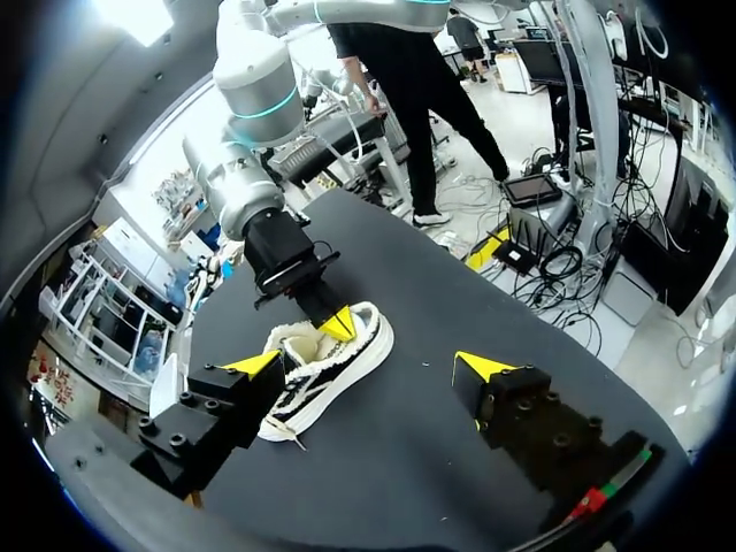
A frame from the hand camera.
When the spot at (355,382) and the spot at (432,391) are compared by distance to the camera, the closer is the spot at (432,391).
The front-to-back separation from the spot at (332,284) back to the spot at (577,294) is 28.3 cm.
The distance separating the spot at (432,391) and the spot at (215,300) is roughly 71.0 cm.
